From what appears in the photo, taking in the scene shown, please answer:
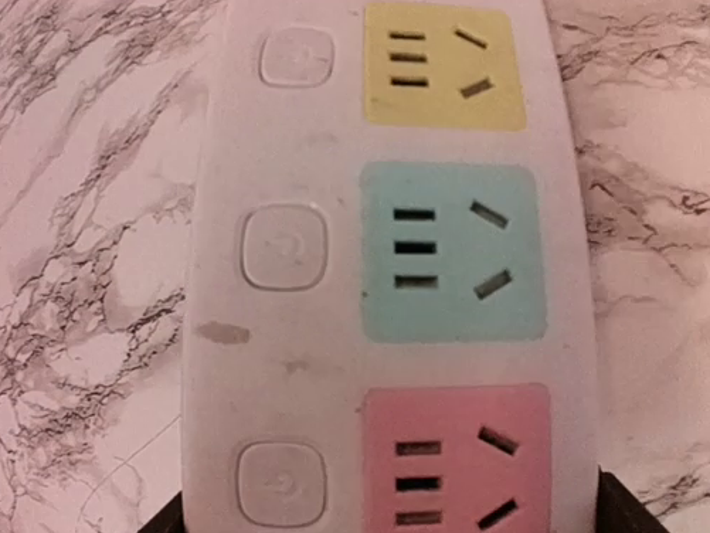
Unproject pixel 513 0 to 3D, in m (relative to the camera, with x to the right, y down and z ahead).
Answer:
(0.034, -0.059, 0.093)

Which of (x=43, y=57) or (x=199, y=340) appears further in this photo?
(x=43, y=57)

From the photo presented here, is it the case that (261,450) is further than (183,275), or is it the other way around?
(183,275)

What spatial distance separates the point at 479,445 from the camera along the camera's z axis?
0.073 metres

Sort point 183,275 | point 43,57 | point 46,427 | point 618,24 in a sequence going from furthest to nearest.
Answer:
point 43,57 > point 46,427 > point 183,275 > point 618,24

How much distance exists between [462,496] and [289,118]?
2.84 inches

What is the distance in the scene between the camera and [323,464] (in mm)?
75

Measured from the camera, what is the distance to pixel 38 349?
0.845 ft

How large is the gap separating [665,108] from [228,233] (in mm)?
153

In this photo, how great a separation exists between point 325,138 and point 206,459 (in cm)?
6.0

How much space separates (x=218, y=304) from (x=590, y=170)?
5.21 inches

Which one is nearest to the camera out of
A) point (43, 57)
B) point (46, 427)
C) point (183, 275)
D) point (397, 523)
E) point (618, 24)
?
point (397, 523)

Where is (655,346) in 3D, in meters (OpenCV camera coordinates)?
(0.099, 0.027, 0.140)

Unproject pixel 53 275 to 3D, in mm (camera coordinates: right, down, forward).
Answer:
(-181, 5, 255)

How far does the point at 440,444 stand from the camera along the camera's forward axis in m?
0.074

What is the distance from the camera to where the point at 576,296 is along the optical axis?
78 millimetres

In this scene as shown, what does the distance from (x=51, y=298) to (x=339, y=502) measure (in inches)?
10.08

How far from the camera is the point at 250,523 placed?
73 millimetres

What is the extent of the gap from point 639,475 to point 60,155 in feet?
1.115

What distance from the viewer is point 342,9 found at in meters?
0.093

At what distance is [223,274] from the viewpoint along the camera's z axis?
0.082 m

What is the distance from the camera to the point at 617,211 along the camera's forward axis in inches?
5.85
